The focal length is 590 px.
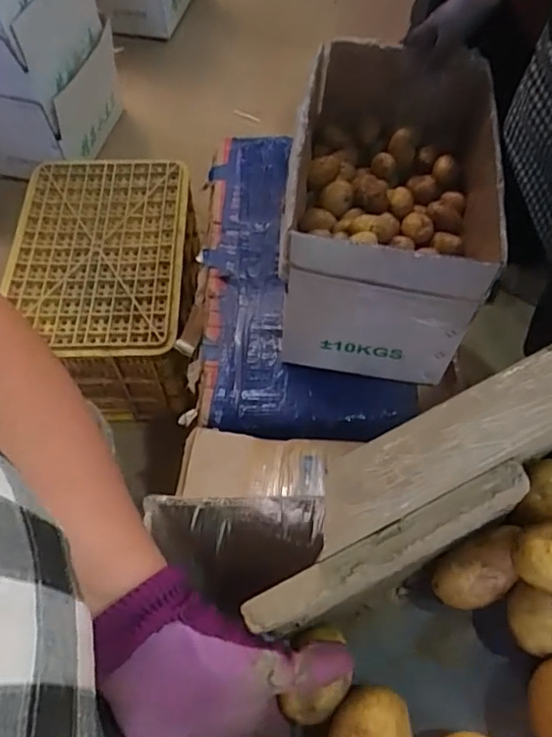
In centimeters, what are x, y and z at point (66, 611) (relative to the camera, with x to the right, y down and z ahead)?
(-6.6, 7.6, 18.5)

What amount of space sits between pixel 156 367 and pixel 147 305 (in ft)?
0.408

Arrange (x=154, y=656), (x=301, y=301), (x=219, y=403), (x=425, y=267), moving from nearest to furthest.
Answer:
1. (x=154, y=656)
2. (x=425, y=267)
3. (x=301, y=301)
4. (x=219, y=403)

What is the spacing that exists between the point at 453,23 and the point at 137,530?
772 mm

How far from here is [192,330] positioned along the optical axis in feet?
3.549

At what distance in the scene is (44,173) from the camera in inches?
52.92

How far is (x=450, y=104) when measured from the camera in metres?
0.955

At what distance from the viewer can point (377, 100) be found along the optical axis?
3.290 feet

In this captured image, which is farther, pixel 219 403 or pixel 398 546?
pixel 219 403

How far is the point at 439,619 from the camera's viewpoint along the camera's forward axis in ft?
1.185

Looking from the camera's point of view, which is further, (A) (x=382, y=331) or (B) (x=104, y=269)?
(B) (x=104, y=269)

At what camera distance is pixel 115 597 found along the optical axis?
0.935 feet

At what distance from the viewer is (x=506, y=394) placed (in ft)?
0.972

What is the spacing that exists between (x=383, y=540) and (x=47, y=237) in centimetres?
116.6

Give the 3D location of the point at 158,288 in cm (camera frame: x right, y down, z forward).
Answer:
(-23.6, -16.1, 118.6)

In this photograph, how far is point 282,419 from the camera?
93.3cm

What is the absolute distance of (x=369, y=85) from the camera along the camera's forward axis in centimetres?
96.1

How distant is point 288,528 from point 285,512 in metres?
0.012

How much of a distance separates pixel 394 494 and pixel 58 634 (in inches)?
6.60

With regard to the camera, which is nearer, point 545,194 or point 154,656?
point 154,656

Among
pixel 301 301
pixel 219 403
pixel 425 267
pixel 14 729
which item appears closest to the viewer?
pixel 14 729

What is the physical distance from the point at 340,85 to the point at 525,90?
0.965 feet

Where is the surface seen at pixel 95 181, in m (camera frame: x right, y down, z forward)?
(-0.404, -0.420, 1.324)
